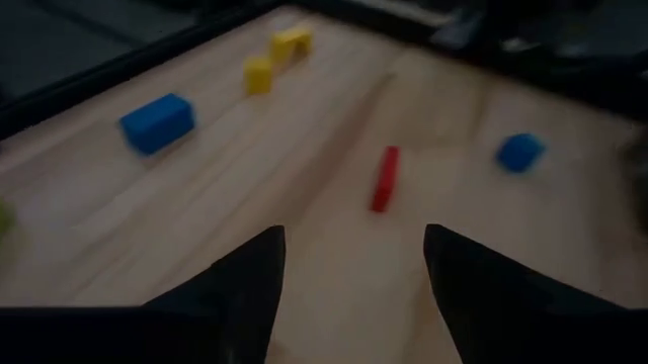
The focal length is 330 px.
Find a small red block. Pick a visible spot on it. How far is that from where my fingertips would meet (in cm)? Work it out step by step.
Where the fingertips would meet: pixel (356, 242), depth ≈ 11.0 cm
Small red block: pixel (388, 172), depth ≈ 29.1 cm
Ahead = object depth - fingertip depth = 29.1 - 11.0 = 18.1 cm
Right of the fingertips ≈ 4.5 cm
Down from the fingertips ≈ -3.0 cm
Distance = sqrt(ahead^2 + right^2 + down^2) = sqrt(18.1^2 + 4.5^2 + (-3.0)^2) = 18.9 cm
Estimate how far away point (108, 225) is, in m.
0.25
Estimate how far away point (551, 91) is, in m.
0.51
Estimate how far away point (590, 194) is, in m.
0.35
